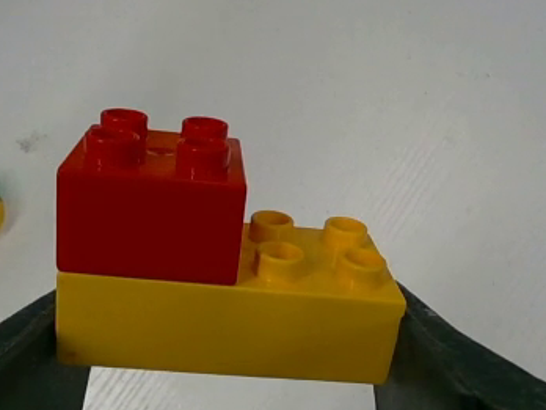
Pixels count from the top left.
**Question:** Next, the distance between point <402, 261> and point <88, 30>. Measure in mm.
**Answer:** 267 millimetres

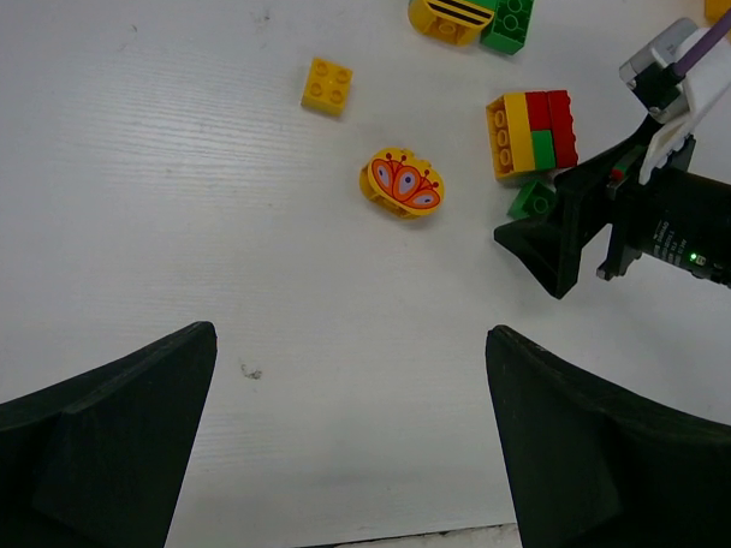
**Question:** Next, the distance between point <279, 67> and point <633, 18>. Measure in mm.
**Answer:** 337 millimetres

